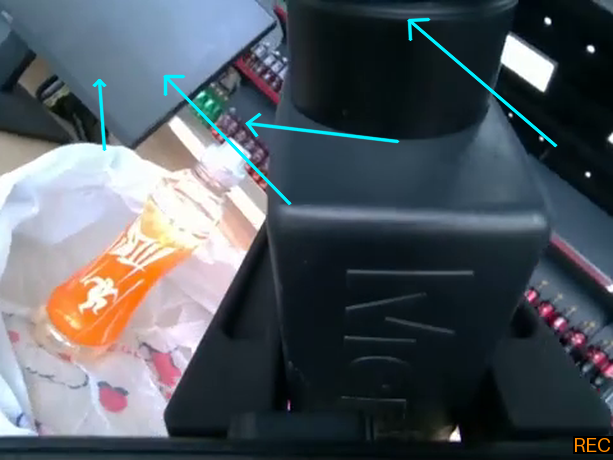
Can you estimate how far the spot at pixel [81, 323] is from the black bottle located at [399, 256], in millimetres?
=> 393 millimeters.
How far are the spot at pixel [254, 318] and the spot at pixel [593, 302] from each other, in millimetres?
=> 2509 millimeters.
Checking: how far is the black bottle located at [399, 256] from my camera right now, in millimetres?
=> 54 millimeters.
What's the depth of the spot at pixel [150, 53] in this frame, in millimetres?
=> 627 millimeters.
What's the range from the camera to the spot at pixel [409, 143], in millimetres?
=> 60 millimeters.
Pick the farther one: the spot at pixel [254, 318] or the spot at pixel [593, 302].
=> The spot at pixel [593, 302].
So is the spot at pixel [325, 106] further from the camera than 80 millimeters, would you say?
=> No.
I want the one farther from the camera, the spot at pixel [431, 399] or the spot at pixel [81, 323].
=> The spot at pixel [81, 323].
